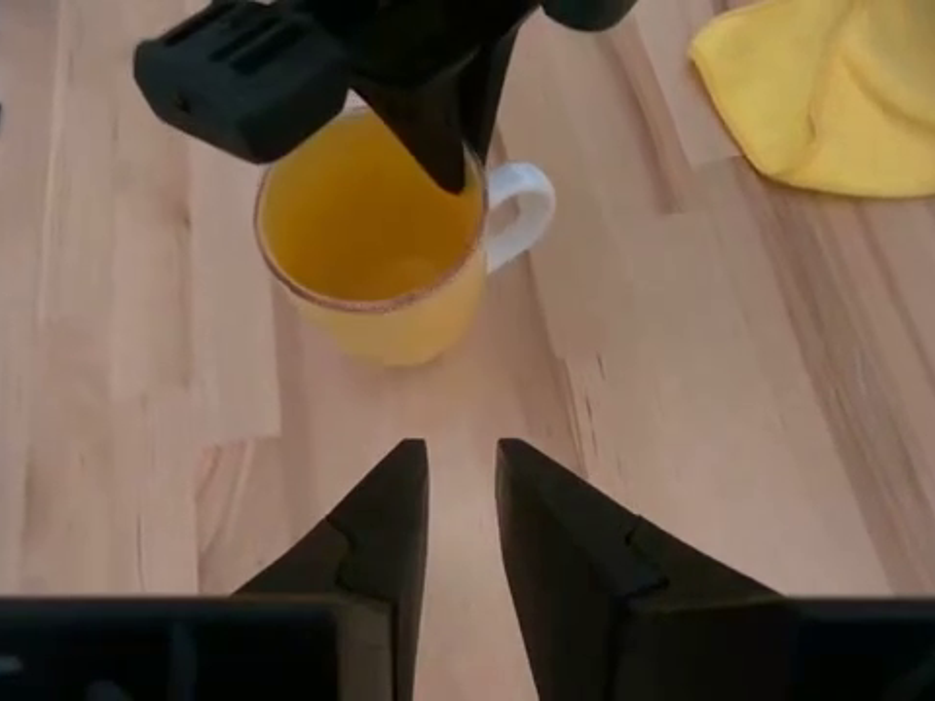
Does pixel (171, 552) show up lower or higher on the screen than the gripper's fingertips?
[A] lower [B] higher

[A] lower

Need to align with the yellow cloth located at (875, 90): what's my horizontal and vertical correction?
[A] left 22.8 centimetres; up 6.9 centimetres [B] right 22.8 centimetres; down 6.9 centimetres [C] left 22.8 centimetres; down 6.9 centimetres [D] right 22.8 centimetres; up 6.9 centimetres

[D] right 22.8 centimetres; up 6.9 centimetres

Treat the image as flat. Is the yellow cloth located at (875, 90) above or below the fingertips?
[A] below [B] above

[B] above

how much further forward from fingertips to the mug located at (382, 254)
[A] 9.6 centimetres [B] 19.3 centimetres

[B] 19.3 centimetres

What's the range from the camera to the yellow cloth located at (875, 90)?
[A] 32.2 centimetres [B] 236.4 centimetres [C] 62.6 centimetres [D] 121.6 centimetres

[A] 32.2 centimetres

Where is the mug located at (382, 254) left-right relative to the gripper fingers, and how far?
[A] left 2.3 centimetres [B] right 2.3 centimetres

[A] left 2.3 centimetres

